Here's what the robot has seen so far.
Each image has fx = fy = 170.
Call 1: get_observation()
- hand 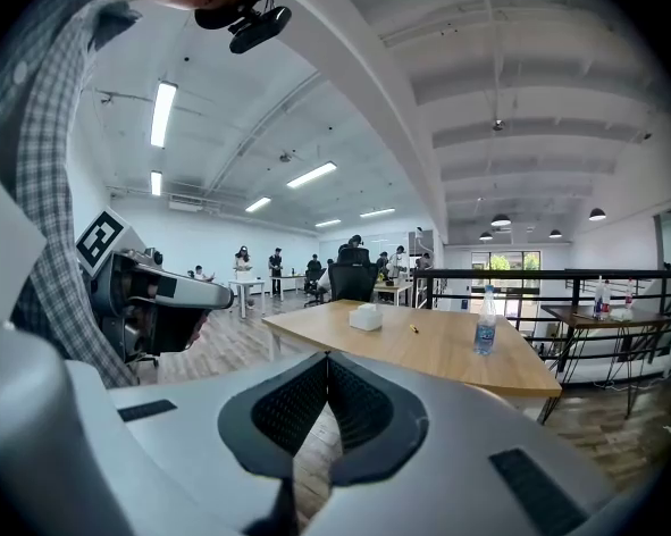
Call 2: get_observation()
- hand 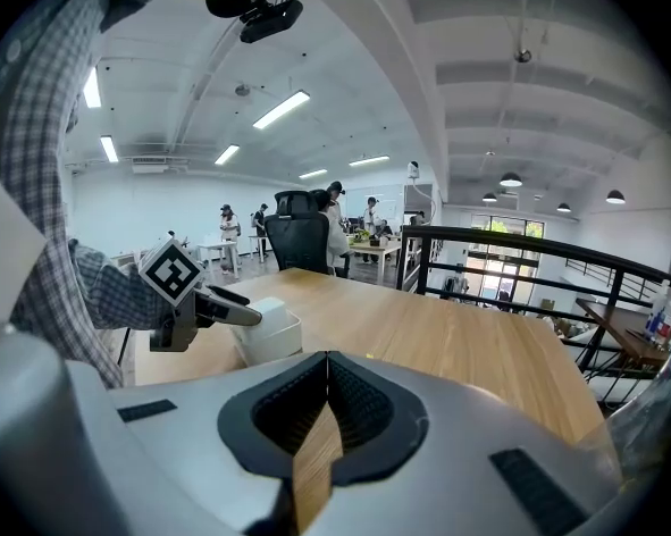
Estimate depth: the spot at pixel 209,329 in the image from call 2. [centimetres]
38 cm
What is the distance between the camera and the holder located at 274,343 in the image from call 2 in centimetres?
29 cm
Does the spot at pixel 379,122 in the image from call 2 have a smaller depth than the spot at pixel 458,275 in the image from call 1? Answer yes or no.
no
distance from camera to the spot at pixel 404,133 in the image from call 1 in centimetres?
117 cm
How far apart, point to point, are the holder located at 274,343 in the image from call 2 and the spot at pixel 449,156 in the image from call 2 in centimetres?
640 cm
